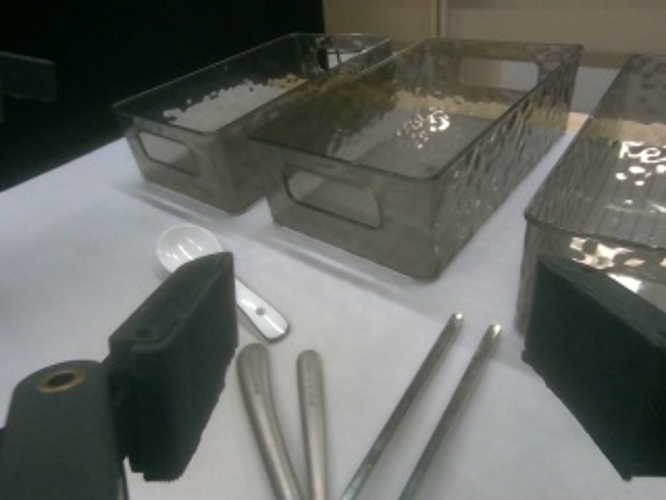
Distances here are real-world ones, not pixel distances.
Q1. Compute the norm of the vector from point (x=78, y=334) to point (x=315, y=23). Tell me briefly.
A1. About 82.2 centimeters, straight-line.

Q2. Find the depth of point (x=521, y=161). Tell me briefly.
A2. 34.8 centimeters from the camera.

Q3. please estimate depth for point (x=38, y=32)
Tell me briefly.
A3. Close to 55.7 centimeters.

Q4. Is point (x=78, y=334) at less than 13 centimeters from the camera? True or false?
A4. False

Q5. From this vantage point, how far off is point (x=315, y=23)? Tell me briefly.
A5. 92.2 centimeters.

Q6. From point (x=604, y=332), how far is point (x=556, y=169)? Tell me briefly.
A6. Roughly 18.5 centimeters.

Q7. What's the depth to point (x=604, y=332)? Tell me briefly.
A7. It's about 6.9 centimeters away.

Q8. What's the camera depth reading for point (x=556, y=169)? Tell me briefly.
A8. 23.0 centimeters or so.

